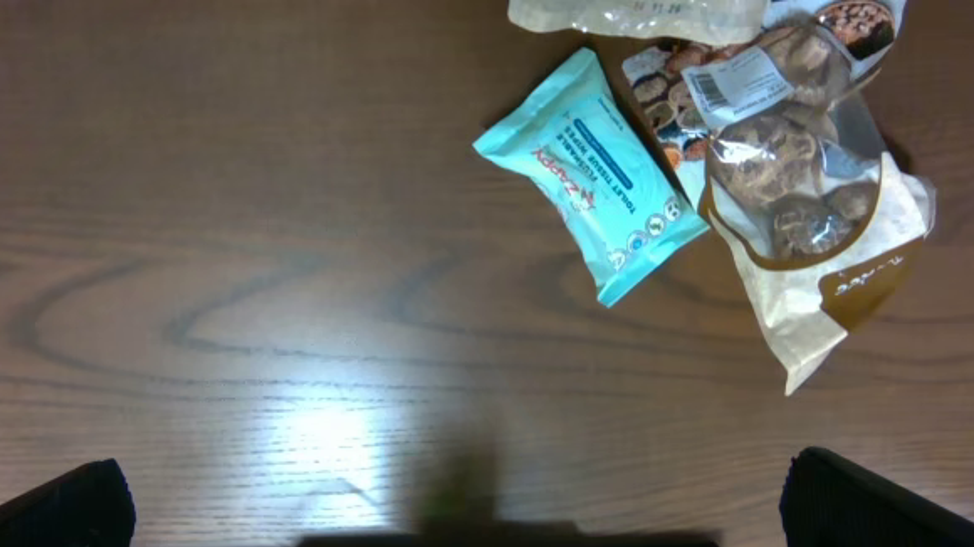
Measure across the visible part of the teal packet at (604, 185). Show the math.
Real size ≈ 12.3 cm
Opposite edges: (531, 95), (664, 259)
Size in pixels = √((664 − 531)² + (259 − 95)²) = 211 px
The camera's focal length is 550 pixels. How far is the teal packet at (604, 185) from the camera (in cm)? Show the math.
Depth = focal length × real size / size in pixels = 550 × 12.3 / 211 = 32.1 cm
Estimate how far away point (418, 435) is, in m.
0.36
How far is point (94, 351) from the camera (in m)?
0.34
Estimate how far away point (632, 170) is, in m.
0.30
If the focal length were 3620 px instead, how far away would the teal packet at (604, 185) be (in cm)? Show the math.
Depth = focal length × real size / size in pixels = 3620 × 12.3 / 211 = 211.0 cm
